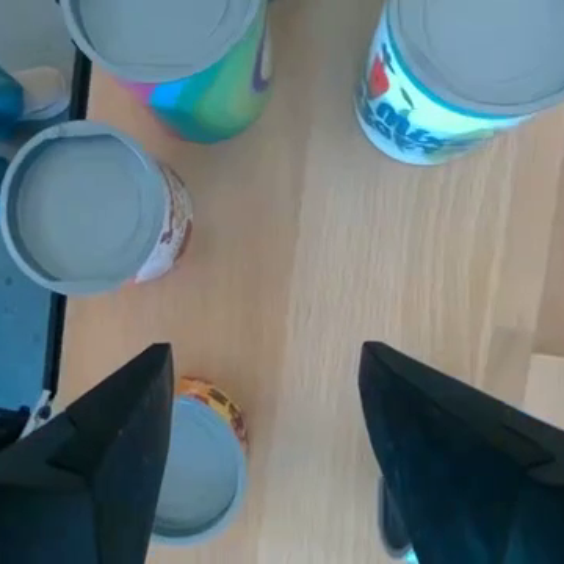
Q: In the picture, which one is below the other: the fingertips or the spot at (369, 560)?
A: The spot at (369, 560)
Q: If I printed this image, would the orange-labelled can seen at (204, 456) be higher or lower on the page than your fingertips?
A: Lower
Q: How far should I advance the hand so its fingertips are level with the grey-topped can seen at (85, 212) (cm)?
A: 9.2 cm
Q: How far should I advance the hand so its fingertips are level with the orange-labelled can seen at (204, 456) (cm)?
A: 7.9 cm
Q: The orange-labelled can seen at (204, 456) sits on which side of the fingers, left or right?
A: Left
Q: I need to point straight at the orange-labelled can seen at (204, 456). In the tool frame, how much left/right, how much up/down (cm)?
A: 1.7 cm to the left, then 8.8 cm down
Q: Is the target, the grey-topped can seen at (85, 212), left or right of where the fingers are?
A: Left
